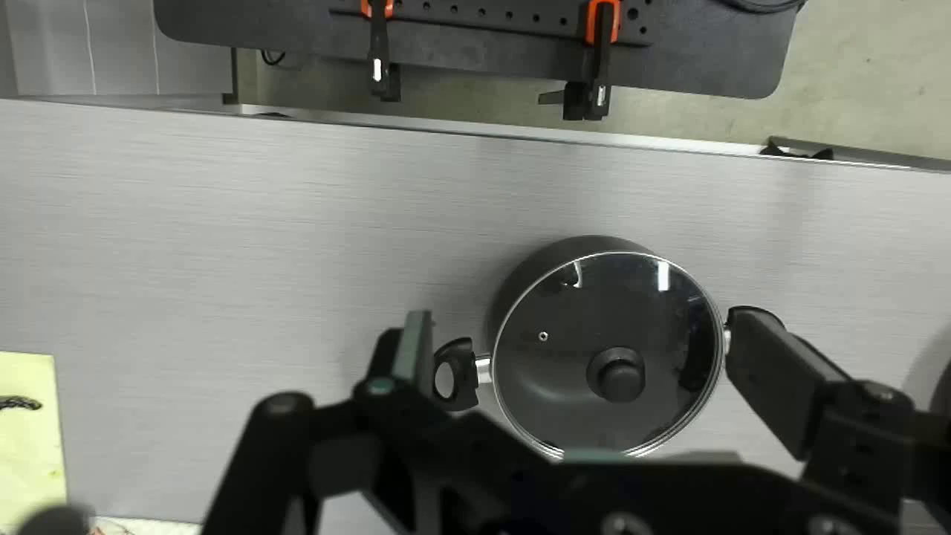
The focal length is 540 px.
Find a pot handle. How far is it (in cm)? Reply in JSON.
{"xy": [454, 355], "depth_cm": 57.6}
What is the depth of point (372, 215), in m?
0.633
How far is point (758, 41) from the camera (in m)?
0.588
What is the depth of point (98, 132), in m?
0.591
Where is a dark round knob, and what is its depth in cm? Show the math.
Position in the image: (615, 366)
Opposite edges: (587, 374), (645, 374)
Span in the image = 645 - 587 = 58 px
Actual span ~ 5.9 cm
Depth = focal length * actual span / span in the image = 540 * 5.9 / 58 = 54.9 cm
